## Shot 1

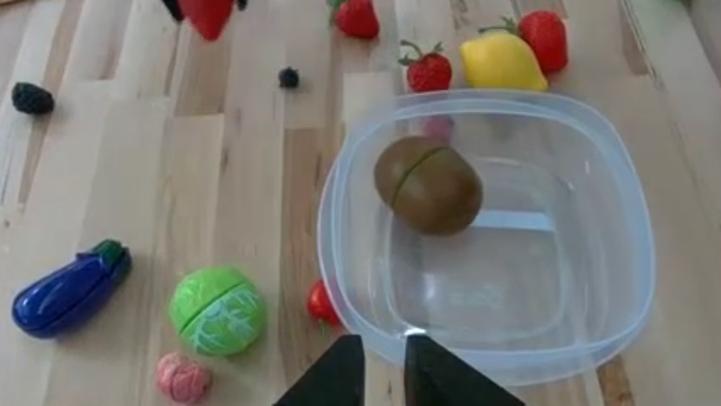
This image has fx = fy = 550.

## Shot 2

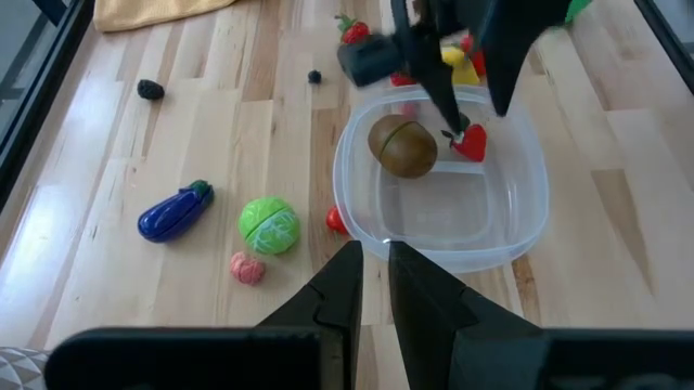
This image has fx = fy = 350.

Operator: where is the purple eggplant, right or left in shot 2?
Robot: Left.
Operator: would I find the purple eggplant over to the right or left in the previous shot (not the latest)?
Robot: Left.
